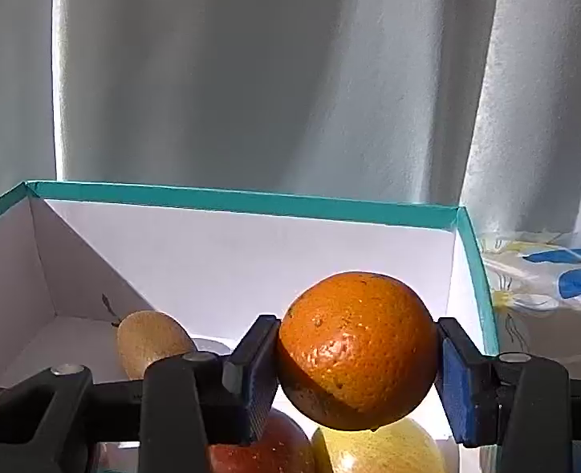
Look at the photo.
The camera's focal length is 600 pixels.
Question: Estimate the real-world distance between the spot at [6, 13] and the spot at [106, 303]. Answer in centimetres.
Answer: 23.4 cm

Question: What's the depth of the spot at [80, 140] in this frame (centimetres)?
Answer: 44.8 cm

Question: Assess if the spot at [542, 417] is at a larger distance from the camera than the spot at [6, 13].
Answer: no

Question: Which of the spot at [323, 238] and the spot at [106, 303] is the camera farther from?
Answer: the spot at [106, 303]

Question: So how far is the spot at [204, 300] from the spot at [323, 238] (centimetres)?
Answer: 9.5 cm

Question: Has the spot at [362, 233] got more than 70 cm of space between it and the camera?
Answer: no

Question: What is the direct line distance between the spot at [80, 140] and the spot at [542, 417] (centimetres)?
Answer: 43.5 cm

